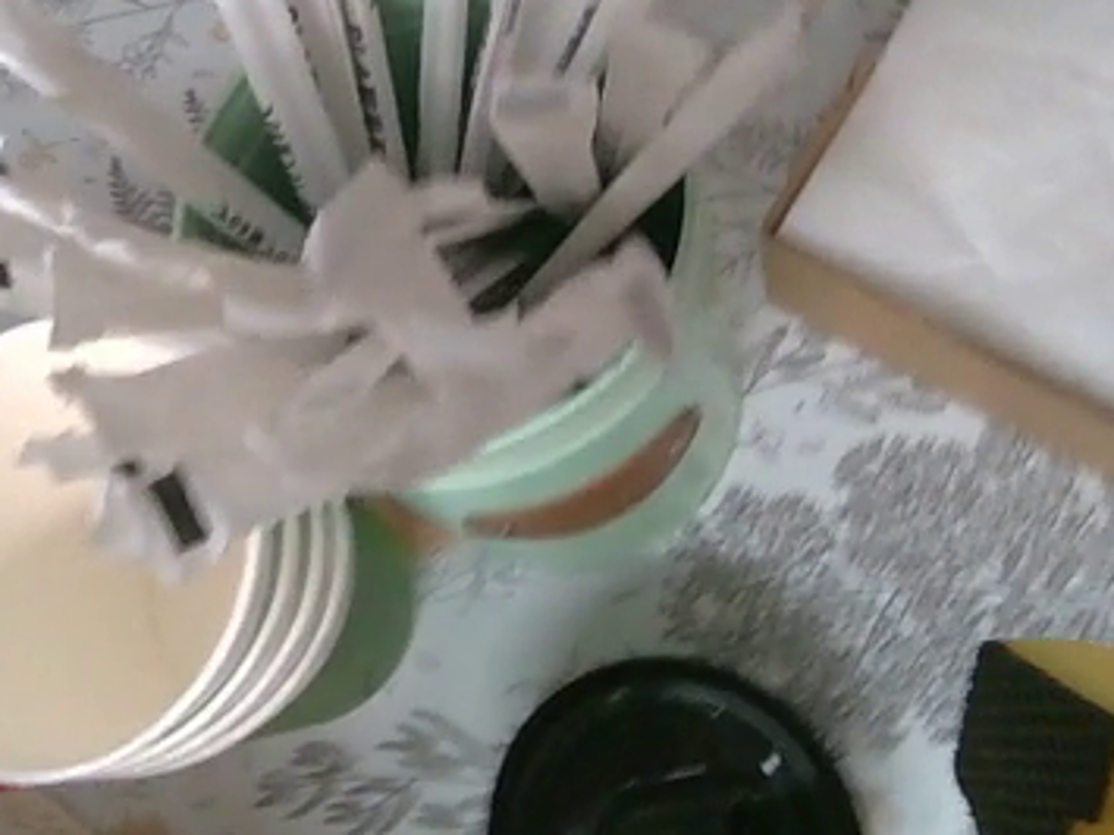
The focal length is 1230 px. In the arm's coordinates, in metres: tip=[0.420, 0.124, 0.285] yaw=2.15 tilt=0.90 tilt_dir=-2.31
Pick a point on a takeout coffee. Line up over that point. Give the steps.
Takeout coffee: pixel (58, 585)
Spot straight below the gripper: (701, 761)
Offset right in the image ~ -0.110 m
Offset up in the image ~ 0.033 m
Image right, in the arm's axes = (cos(yaw), sin(yaw)) = (cos(2.15), sin(2.15)) = (-0.547, 0.837)
Image up, in the arm's axes = (-sin(yaw), cos(yaw)) = (-0.837, -0.547)
Move = offset right * image right + offset up * image up = -0.110 * (-0.547, 0.837) + 0.033 * (-0.837, -0.547) = (0.033, -0.110) m
Goal = tip + move = (0.420, 0.124) + (0.033, -0.110) = (0.453, 0.014) m
Distance to move = sqrt(0.033**2 + (-0.110)**2) = 0.115 m
Lined up before the move (within 0.02 m)? 0.115 >= 0.02, so no
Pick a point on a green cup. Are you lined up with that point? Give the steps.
Green cup: pixel (638, 428)
Spot straight below the gripper: (701, 761)
Offset right in the image ~ 0.003 m
Offset up in the image ~ 0.060 m
Image right, in the arm's axes = (cos(yaw), sin(yaw)) = (cos(2.15), sin(2.15)) = (-0.547, 0.837)
Image up, in the arm's axes = (-sin(yaw), cos(yaw)) = (-0.837, -0.547)
Move = offset right * image right + offset up * image up = 0.003 * (-0.547, 0.837) + 0.060 * (-0.837, -0.547) = (-0.052, -0.030) m
Goal = tip + move = (0.420, 0.124) + (-0.052, -0.030) = (0.368, 0.094) m
Distance to move = sqrt((-0.052)**2 + (-0.030)**2) = 0.060 m
Lined up (within 0.02 m)? 0.060 >= 0.02, so no
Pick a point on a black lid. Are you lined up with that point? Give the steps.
Black lid: pixel (676, 830)
Spot straight below the gripper: (701, 761)
Offset right in the image ~ -0.008 m
Offset up in the image ~ -0.016 m
Image right, in the arm's axes = (cos(yaw), sin(yaw)) = (cos(2.15), sin(2.15)) = (-0.547, 0.837)
Image up, in the arm's axes = (-sin(yaw), cos(yaw)) = (-0.837, -0.547)
Move = offset right * image right + offset up * image up = -0.008 * (-0.547, 0.837) + (-0.016) * (-0.837, -0.547) = (0.018, 0.002) m
Goal = tip + move = (0.420, 0.124) + (0.018, 0.002) = (0.438, 0.126) m
Distance to move = sqrt(0.018**2 + 0.002**2) = 0.018 m
Lined up (within 0.02 m)? 0.018 < 0.02, so yes
